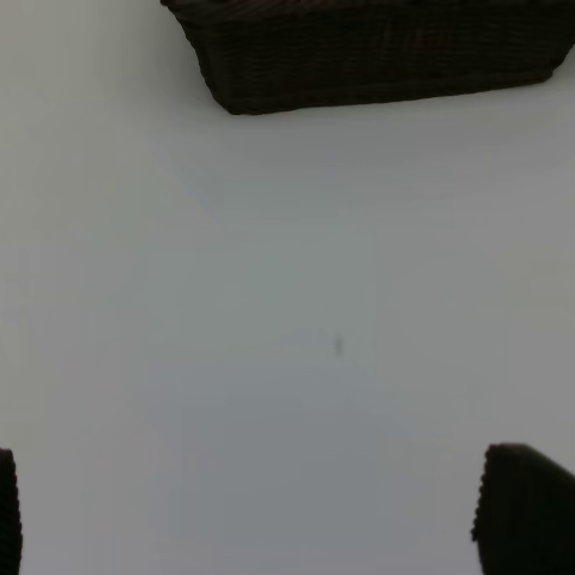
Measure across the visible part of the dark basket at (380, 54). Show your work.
Actual size ≈ 24.1 cm
Opposite edges: (197, 57), (564, 57)
Apparent size = 564 - 197 = 367 px
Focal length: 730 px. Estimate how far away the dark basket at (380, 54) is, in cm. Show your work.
Distance from the camera = focal length × actual size / apparent size = 730 × 24.1 / 367 = 47.9 cm
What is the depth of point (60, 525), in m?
0.351
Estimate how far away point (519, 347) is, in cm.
39.2
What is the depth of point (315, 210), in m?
0.456
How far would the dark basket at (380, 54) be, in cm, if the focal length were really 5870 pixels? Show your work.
Distance from the camera = focal length × actual size / apparent size = 5870 × 24.1 / 367 = 385.5 cm
